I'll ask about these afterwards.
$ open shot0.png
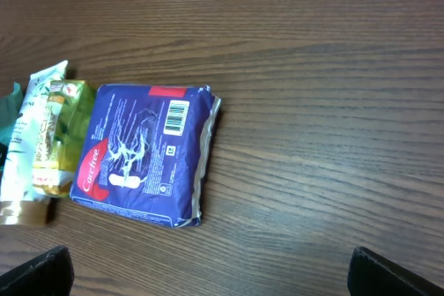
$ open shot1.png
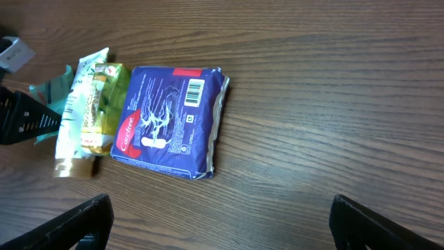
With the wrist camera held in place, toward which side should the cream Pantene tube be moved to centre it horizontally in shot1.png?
Right
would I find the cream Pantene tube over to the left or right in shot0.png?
Left
